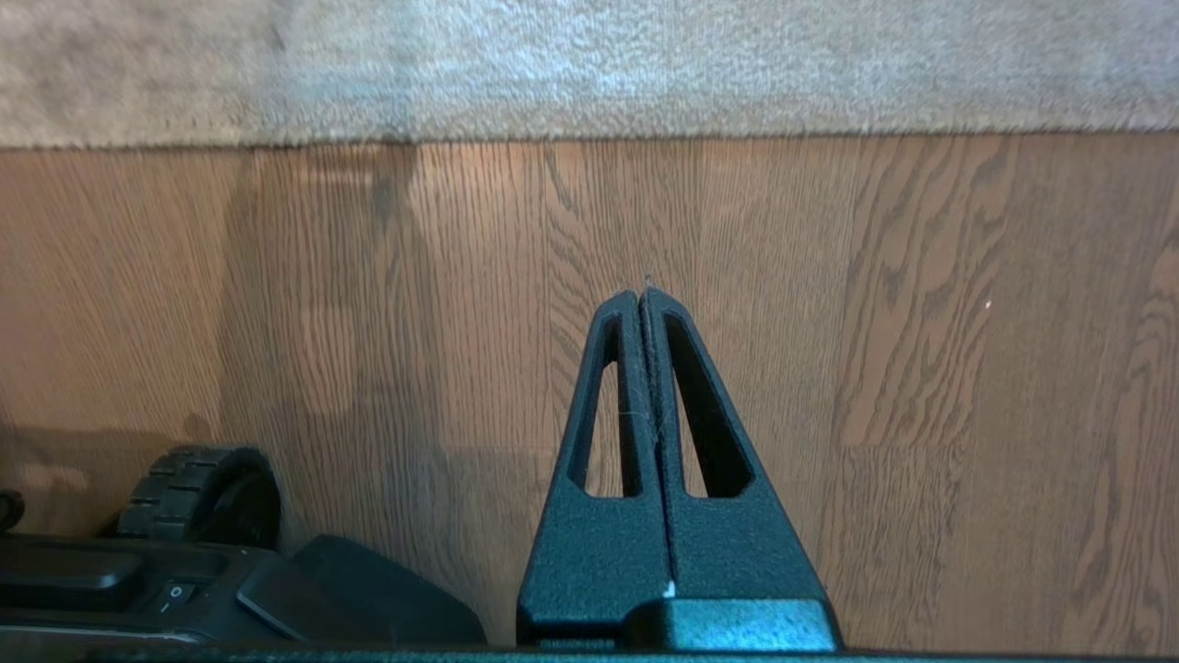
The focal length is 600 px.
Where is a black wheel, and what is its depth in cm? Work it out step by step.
Position in the image: (206, 494)
Edges: (135, 489), (279, 499)
Size in pixels = sqrt((279 - 135)^2 + (499 - 489)^2) = 144 px
True size ≈ 11.4 cm
Distance from the camera = focal length * true size / size in pixels = 600 * 11.4 / 144 = 47.5 cm
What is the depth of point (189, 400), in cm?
54.5
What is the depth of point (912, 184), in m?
0.47
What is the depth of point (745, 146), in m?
0.47
